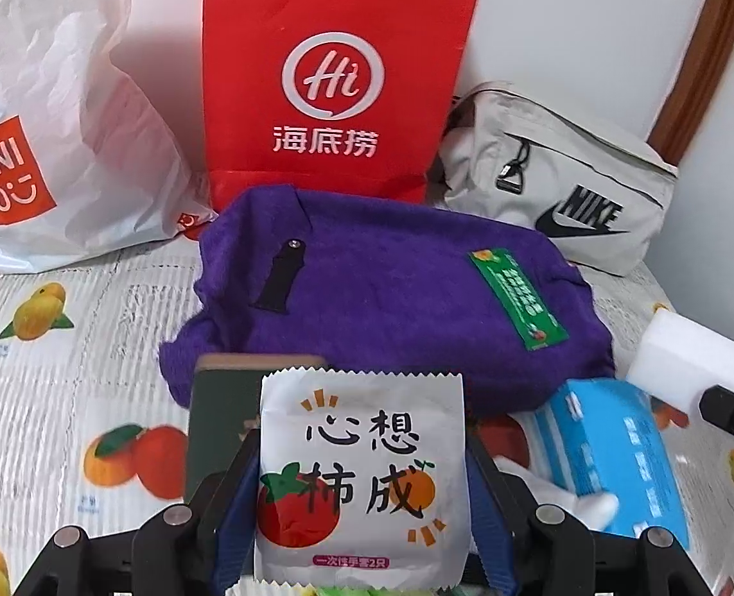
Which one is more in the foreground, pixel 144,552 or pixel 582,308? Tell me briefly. I'd say pixel 144,552.
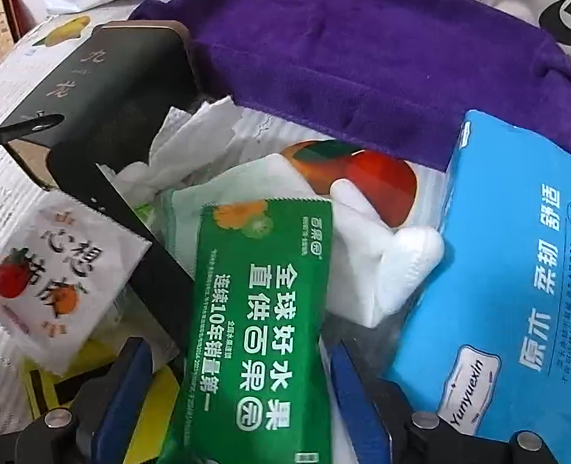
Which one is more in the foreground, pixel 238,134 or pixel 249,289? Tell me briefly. I'd say pixel 249,289.
